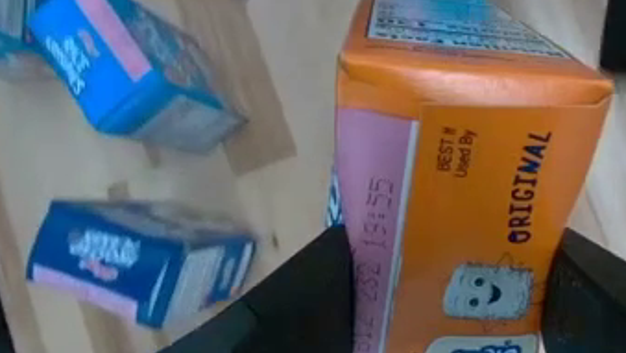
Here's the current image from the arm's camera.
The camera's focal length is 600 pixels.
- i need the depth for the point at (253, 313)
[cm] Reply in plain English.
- Approximately 7.2 centimeters.
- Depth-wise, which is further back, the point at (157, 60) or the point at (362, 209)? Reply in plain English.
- The point at (157, 60) is further.
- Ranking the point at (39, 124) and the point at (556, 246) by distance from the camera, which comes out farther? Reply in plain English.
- Farther: the point at (39, 124)
